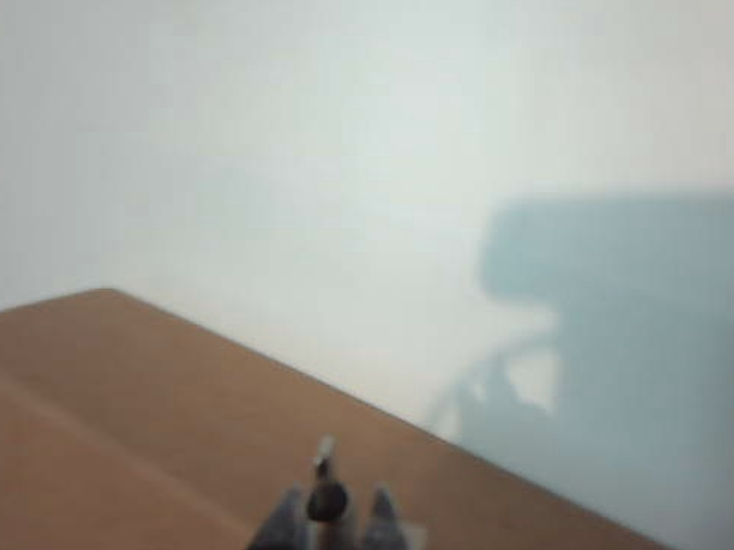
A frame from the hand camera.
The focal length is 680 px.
> Would you say pixel x=86, y=374 is behind pixel x=555, y=71, depth-wise, from the camera's view?
Yep.
> What distance separates pixel x=402, y=374 from the camera?
19.8 centimeters.
> Distance of pixel x=402, y=374 relative to pixel x=12, y=57?
19.2 centimeters.
> Pixel x=555, y=71 and pixel x=467, y=340: distance?
7.3 centimeters.
> From the camera's point of view, is pixel x=12, y=57 or pixel x=467, y=340 farther away?
Pixel x=12, y=57.
> pixel x=181, y=223 or pixel x=606, y=421 nearer to camera
Pixel x=606, y=421.
> I'm wondering how far pixel x=606, y=421 is from pixel x=181, y=223.
14.9 centimeters.
